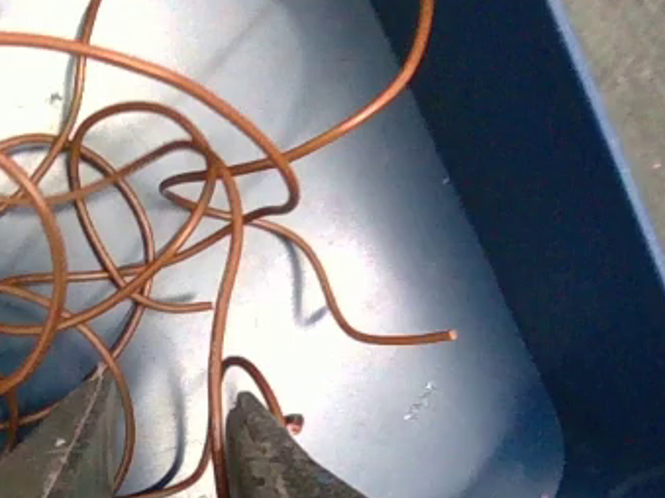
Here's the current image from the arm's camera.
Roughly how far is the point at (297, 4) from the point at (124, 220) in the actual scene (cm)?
I get 6.2 cm.
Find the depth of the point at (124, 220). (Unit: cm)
17.8 cm.
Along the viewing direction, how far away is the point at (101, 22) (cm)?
Maybe 17.5 cm.
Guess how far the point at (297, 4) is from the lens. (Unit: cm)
19.3 cm.
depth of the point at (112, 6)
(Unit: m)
That's 0.176 m.
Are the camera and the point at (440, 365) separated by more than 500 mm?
no
